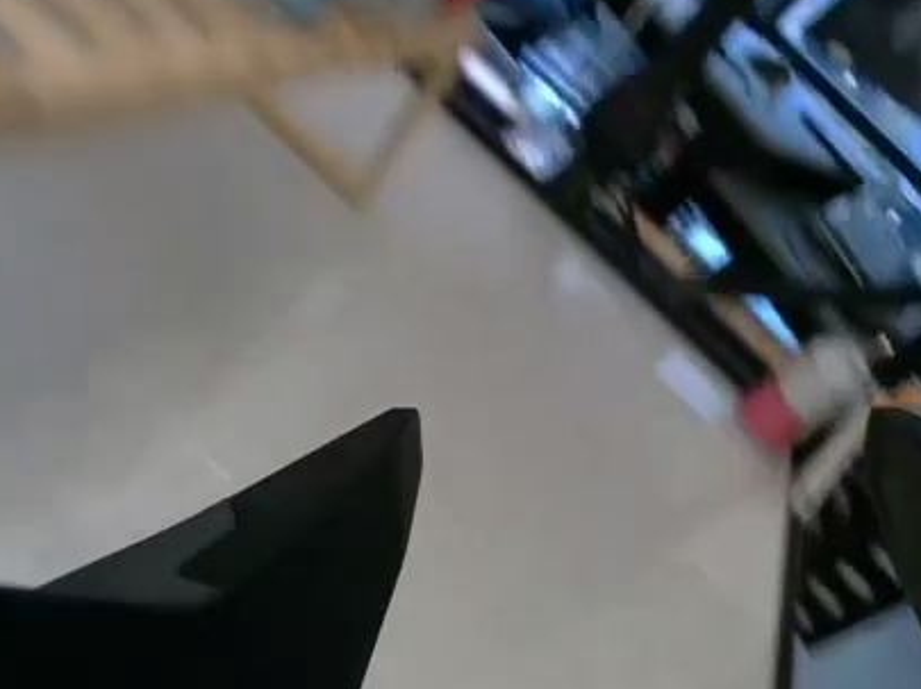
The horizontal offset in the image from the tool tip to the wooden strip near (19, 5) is 18 cm to the left.
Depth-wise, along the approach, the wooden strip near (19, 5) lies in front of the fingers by 15 cm.
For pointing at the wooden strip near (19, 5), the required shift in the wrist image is up.
